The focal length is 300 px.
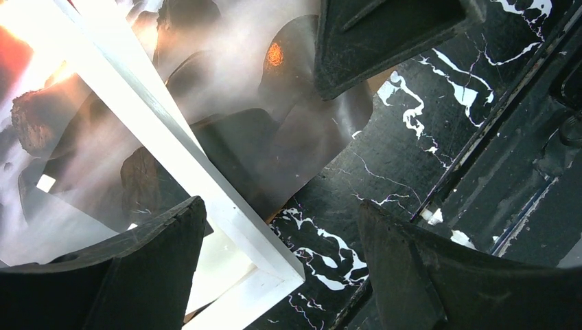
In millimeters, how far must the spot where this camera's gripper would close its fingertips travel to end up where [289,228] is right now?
88

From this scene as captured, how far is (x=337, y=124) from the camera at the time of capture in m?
0.217

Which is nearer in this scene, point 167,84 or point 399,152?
point 167,84

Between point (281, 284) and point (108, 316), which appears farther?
point (281, 284)

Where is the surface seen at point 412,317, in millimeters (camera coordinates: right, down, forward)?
(37, 44, 87)

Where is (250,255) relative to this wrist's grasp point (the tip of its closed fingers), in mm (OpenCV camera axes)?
(-23, 44, 60)

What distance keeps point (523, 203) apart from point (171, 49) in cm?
29.7

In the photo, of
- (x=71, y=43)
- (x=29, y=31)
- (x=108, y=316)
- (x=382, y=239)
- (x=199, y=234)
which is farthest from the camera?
(x=29, y=31)

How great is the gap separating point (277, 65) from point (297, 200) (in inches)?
3.91

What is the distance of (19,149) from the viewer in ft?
0.679

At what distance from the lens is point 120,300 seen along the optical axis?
7.3 cm

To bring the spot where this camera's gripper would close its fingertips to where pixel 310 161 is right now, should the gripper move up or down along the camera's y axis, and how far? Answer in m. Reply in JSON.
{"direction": "up", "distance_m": 0.022}

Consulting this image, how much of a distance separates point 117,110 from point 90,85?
22 mm

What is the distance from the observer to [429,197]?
0.235m

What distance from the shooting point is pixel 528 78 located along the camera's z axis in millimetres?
222

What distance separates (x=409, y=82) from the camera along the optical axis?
216mm

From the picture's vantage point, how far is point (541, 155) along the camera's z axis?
0.768 ft

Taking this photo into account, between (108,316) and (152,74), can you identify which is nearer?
(108,316)

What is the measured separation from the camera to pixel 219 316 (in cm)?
22.4

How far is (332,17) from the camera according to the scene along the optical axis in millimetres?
125

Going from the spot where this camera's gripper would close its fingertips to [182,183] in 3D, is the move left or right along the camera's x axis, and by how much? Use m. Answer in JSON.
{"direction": "left", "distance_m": 0.066}

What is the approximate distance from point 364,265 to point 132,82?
217mm

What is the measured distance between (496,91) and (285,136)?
0.535ft

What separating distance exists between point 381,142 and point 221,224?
0.431ft

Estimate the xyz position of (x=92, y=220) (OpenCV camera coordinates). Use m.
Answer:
(-0.144, 0.039, 0.219)

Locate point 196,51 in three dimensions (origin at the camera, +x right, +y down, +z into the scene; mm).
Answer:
(-61, -80, 202)

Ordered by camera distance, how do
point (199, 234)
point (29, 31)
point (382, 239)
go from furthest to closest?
point (29, 31)
point (199, 234)
point (382, 239)
